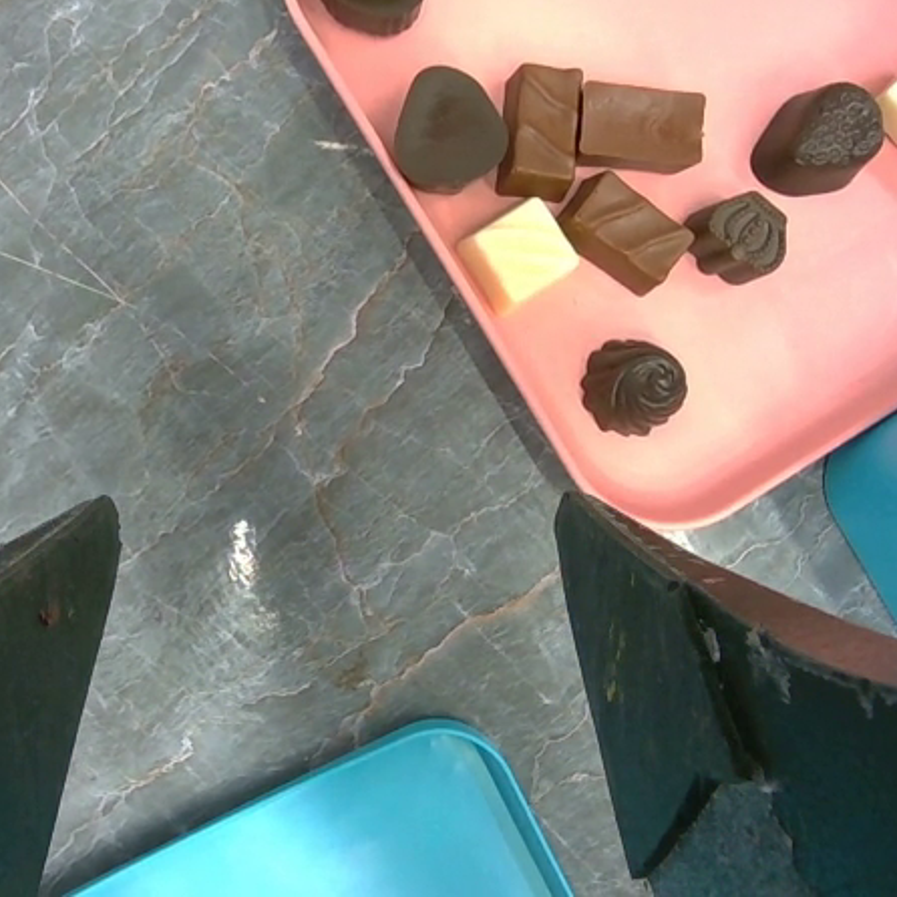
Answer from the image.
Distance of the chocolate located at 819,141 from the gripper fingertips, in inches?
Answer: 7 inches
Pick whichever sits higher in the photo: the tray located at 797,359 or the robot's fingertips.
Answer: the tray located at 797,359
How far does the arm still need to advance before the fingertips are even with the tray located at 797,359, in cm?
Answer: 9 centimeters
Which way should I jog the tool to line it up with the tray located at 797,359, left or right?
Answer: right
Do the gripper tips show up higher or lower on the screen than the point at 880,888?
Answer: higher
